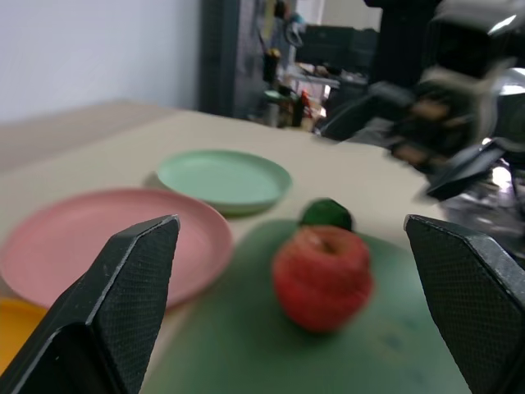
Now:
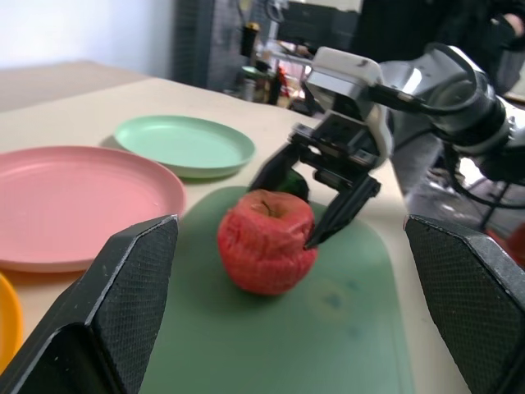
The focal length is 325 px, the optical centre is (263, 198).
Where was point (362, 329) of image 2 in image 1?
[425, 371]
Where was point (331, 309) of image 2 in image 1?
[391, 350]
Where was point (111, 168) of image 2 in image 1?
[158, 208]
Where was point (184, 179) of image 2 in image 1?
[226, 215]
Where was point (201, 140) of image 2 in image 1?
[237, 173]
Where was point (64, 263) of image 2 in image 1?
hidden
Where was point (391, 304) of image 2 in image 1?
hidden
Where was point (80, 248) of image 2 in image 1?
hidden
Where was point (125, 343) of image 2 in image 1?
on the gripper
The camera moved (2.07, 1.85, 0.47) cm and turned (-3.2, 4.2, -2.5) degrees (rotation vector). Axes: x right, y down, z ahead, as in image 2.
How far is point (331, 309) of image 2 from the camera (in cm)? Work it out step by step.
In image 1: (391, 350)
Lens distortion: small
Corrected for the turn = (391, 350) rotated by (3.2, -4.2, 2.5) degrees = (356, 330)
Shift in x = 356 - 331 = 25 px
Pixels from centre = 356 - 263 = 93 px
Depth = (focal length * move right - pixels from centre * move ahead) / shift = (325 * 2.07 - 93 * 0.47) / 25 = (672.75 - 43.71) / 25 = 629.04 / 25 = 25.2 cm
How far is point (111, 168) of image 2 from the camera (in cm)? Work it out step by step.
In image 1: (158, 208)
Lens distortion: small
Corrected for the turn = (158, 208) rotated by (3.2, -4.2, 2.5) degrees = (131, 185)
Shift in x = 131 - 111 = 20 px
Pixels from centre = 131 - 263 = -132 px
Depth = (focal length * move right - pixels from centre * move ahead) / shift = (325 * 2.07 - (-132) * 0.47) / 20 = (672.75 - (-62.04)) / 20 = 734.79 / 20 = 36.7 cm
